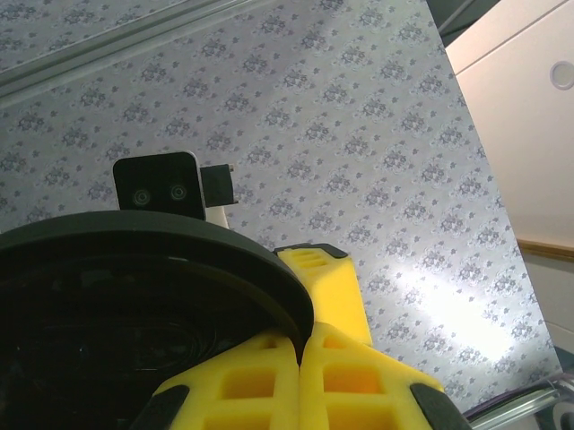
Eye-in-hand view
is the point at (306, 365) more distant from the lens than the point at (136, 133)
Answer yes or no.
no
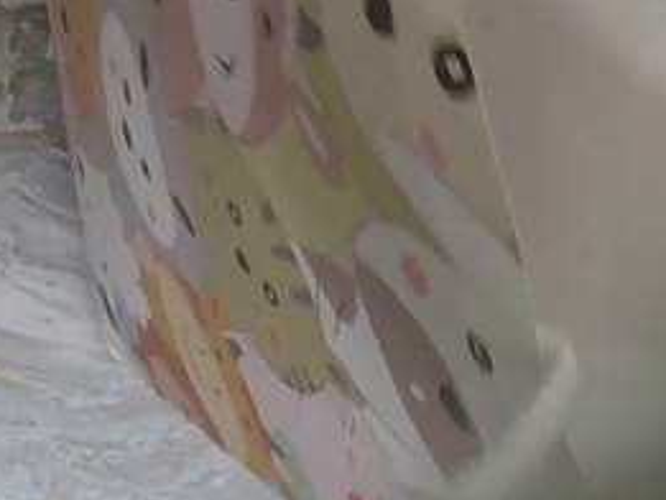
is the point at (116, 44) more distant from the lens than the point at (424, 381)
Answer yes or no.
yes
